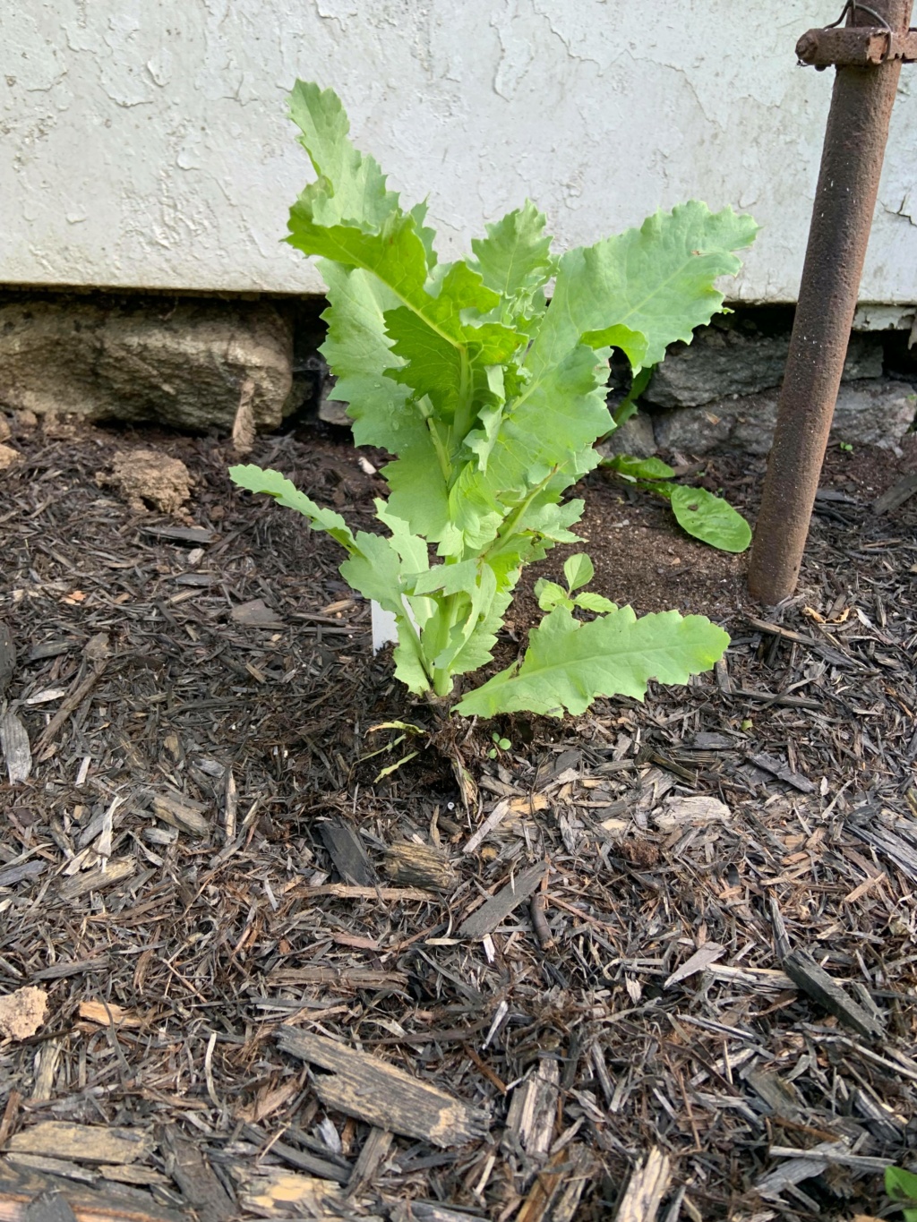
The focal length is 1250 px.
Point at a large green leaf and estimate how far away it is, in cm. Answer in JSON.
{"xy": [598, 662], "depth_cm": 57.2}
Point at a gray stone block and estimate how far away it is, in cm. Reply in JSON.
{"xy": [741, 365], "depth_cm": 88.4}
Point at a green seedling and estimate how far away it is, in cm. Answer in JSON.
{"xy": [491, 421], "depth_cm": 49.7}
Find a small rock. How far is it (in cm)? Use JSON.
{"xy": [149, 481], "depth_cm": 77.9}
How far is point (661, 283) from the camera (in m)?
0.52
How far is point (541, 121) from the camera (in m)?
0.77
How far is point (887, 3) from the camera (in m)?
0.60
